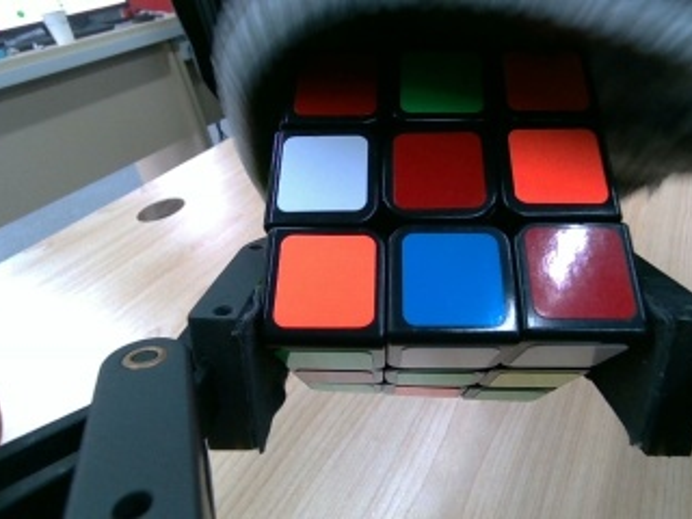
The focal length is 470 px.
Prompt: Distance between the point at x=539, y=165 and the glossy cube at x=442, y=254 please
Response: 2.4 centimetres

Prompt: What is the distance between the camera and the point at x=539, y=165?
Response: 8.1 centimetres

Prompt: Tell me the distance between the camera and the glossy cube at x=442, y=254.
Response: 7.8 centimetres

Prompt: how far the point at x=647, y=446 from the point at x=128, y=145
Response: 178.6 centimetres

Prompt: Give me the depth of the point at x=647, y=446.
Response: 7.4 centimetres

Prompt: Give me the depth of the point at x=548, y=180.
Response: 8.0 centimetres

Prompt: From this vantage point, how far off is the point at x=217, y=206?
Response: 48.3 centimetres

